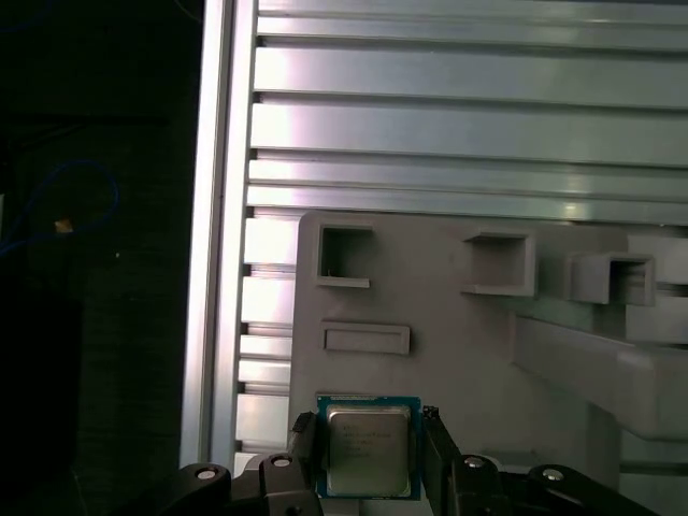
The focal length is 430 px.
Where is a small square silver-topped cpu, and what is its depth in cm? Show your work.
Pixel: (369, 435)
Endpoints: (329, 450), (407, 450)
Span in the image = 407 - 329 = 78 px
Actual span ≈ 2.7 cm
Depth = focal length · actual span / span in the image = 430 · 2.7 / 78 = 14.9 cm
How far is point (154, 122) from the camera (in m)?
1.161
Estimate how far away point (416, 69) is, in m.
0.289
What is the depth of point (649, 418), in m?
0.138
